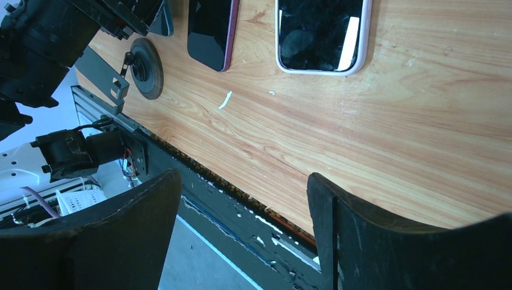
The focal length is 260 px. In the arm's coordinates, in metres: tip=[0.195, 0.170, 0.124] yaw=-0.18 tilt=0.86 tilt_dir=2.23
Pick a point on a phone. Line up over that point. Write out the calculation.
Phone: pixel (322, 26)
Where the gripper would land: (330, 130)
Error right in the image ≈ -0.007 m
Error up in the image ≈ 0.084 m
Image right, in the arm's axes = (cos(yaw), sin(yaw)) = (cos(-0.18), sin(-0.18)) = (0.984, -0.179)
Image up, in the arm's axes = (-sin(yaw), cos(yaw)) = (0.179, 0.984)
Move = error right * image right + error up * image up = -0.007 * (0.984, -0.179) + 0.084 * (0.179, 0.984) = (0.008, 0.084) m
New position = tip + move = (0.195, 0.170) + (0.008, 0.084) = (0.203, 0.254) m
Distance to move = sqrt(0.008^2 + 0.084^2) = 0.084 m
Already lined up (within 0.02 m)? 0.084 >= 0.02, so no
